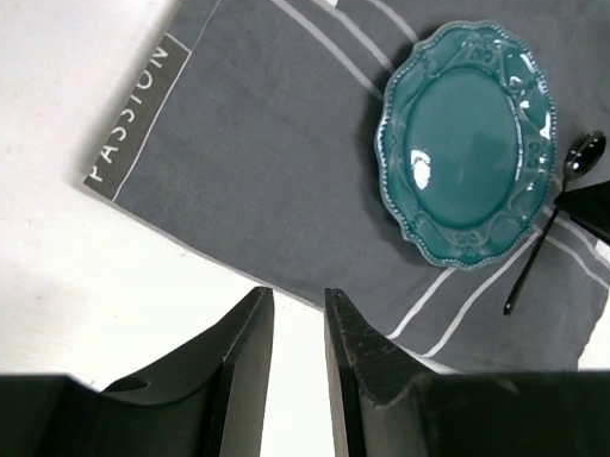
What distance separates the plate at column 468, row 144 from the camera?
About 40.4 cm
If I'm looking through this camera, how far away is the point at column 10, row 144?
About 25.9 cm
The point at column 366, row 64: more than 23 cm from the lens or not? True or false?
True
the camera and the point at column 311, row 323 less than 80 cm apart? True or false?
True
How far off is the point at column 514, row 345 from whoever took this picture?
About 46.4 cm
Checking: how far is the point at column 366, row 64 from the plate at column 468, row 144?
About 12.2 cm
